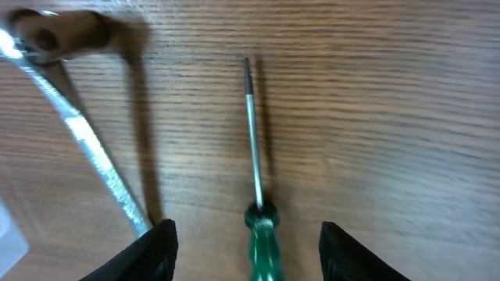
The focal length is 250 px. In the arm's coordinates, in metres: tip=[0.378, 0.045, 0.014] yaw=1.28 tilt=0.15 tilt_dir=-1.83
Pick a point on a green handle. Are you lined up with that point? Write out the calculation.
Green handle: at (262, 242)
Where the gripper would land: (255, 195)
Offset right in the picture ≈ 0.004 m
Offset up in the picture ≈ -0.021 m
Picture right, in the arm's axes = (cos(yaw), sin(yaw)) = (cos(1.28), sin(1.28)) = (0.287, 0.958)
Picture up, in the arm's axes = (-sin(yaw), cos(yaw)) = (-0.958, 0.287)
Move = offset right × picture right + offset up × picture up = 0.004 × (0.287, 0.958) + (-0.021) × (-0.958, 0.287) = (0.021, -0.002) m
Goal = tip + move = (0.378, 0.045) + (0.021, -0.002) = (0.399, 0.043) m
Distance to move = √(0.021² + (-0.002)²) = 0.021 m
Lined up (within 0.02 m)? 0.021 ≥ 0.02, so no
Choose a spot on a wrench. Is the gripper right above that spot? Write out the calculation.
Wrench: at (86, 140)
Where the gripper would land: (255, 195)
Offset right in the picture ≈ -0.066 m
Offset up in the picture ≈ 0.029 m
Picture right, in the arm's axes = (cos(yaw), sin(yaw)) = (cos(1.28), sin(1.28)) = (0.287, 0.958)
Picture up, in the arm's axes = (-sin(yaw), cos(yaw)) = (-0.958, 0.287)
Move = offset right × picture right + offset up × picture up = -0.066 × (0.287, 0.958) + 0.029 × (-0.958, 0.287) = (-0.047, -0.055) m
Goal = tip + move = (0.378, 0.045) + (-0.047, -0.055) = (0.331, -0.010) m
Distance to move = √((-0.047)² + (-0.055)²) = 0.072 m
Lined up (within 0.02 m)? 0.072 ≥ 0.02, so no
